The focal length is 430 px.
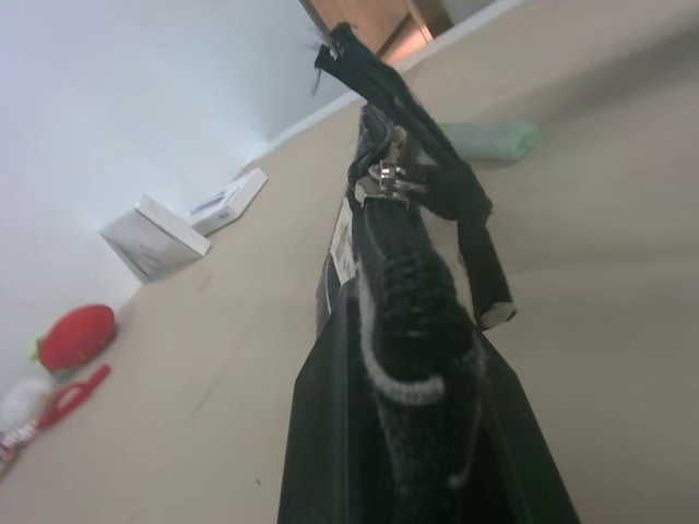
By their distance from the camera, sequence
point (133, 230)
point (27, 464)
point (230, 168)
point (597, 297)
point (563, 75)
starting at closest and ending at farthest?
point (597, 297)
point (563, 75)
point (27, 464)
point (133, 230)
point (230, 168)

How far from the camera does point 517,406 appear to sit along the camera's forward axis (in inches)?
2.60

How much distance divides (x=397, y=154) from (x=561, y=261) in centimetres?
11.6

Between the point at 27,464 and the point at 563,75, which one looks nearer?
the point at 563,75

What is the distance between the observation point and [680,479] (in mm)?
103

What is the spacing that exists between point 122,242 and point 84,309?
5.03 inches

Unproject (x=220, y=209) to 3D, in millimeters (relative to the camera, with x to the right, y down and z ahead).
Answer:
(-173, -74, 581)

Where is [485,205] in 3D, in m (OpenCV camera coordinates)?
(0.031, -0.013, 0.097)

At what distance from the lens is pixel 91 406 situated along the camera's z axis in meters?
0.401

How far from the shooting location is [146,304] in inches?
21.96

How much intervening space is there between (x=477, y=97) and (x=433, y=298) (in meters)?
0.349

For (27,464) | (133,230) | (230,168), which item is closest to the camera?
(27,464)

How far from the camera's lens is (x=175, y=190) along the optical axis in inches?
29.00

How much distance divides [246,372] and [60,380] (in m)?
0.387

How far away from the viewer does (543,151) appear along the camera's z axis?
245 millimetres

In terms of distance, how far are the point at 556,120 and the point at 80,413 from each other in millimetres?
471

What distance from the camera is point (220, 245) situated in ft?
1.772

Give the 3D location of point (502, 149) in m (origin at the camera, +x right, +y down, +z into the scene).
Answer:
(0.094, -0.070, 0.259)

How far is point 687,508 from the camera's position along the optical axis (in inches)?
3.90

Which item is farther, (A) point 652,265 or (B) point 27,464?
(B) point 27,464

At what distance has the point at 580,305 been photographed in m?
0.156

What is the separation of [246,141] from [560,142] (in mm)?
732

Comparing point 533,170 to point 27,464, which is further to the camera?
point 27,464
